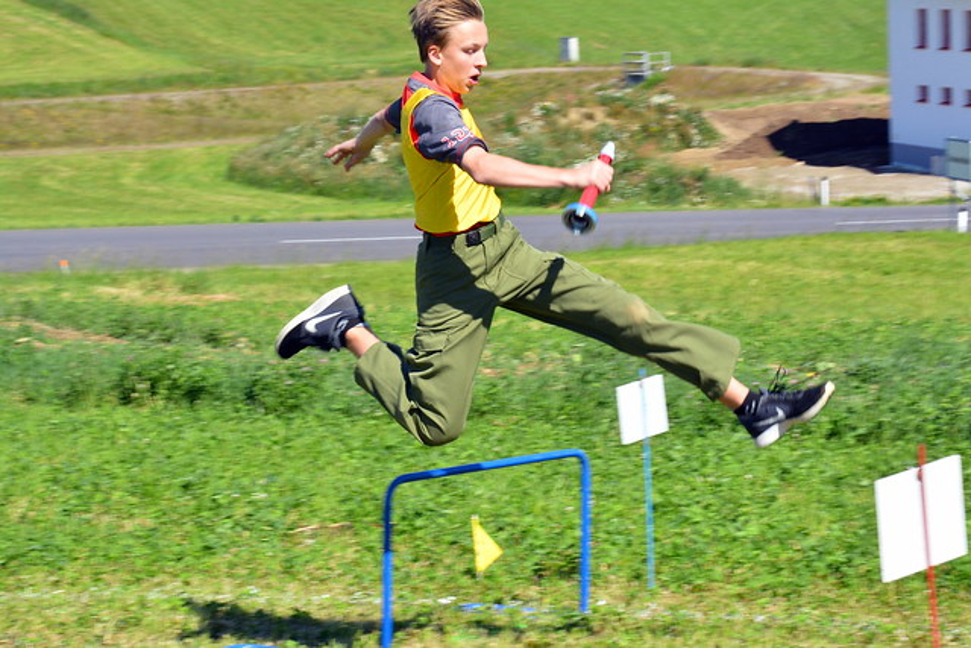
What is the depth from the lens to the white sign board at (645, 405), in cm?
1265.6
